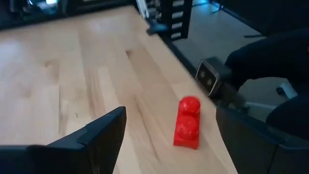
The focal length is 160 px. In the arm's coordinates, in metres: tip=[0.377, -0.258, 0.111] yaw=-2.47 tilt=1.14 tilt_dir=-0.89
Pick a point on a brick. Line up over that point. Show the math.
Brick: pixel (188, 122)
Where the gripper would land: (166, 169)
Offset right in the image: about 0.026 m
Offset up in the image: about 0.038 m
Image right, in the arm's axes = (cos(yaw), sin(yaw)) = (cos(-2.47), sin(-2.47)) = (-0.783, -0.622)
Image up, in the arm's axes = (-sin(yaw), cos(yaw)) = (0.622, -0.783)
Move = offset right * image right + offset up * image up = 0.026 * (-0.783, -0.622) + 0.038 * (0.622, -0.783) = (0.003, -0.046) m
Target = tip + move = (0.377, -0.258) + (0.003, -0.046) = (0.380, -0.304) m
Length of the move = sqrt(0.003^2 + (-0.046)^2) = 0.046 m
Lined up to begin with (within 0.02 m)? 0.046 >= 0.02, so no
